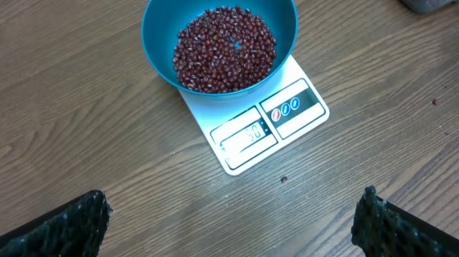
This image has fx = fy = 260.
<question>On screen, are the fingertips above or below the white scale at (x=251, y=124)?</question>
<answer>below</answer>
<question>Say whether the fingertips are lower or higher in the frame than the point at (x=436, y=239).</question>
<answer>higher</answer>
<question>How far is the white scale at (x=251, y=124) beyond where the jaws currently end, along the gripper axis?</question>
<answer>8.6 inches</answer>
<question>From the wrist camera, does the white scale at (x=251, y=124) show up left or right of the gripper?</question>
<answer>right</answer>
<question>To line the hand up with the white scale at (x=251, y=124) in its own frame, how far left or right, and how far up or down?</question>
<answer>0.8 inches to the right, 3.3 inches down</answer>
